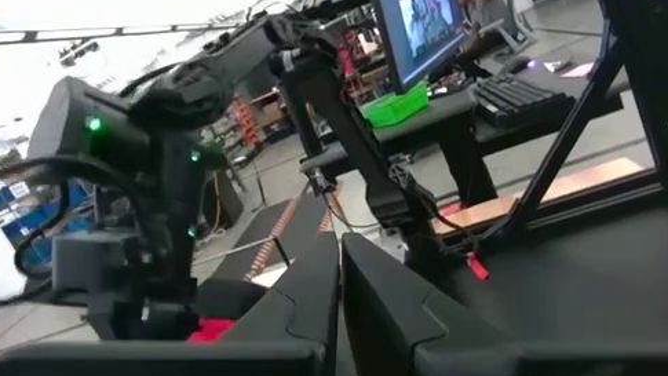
the point at [316, 153] distance from viewpoint (millimetres): 1225
the point at [440, 130] observed depth (millimetres): 1083
the point at [464, 102] z-depth (millimetres): 1073
nearer the camera, the point at [182, 159] or the point at [456, 110]: point at [182, 159]
depth of the point at [156, 229] (millimetres): 327
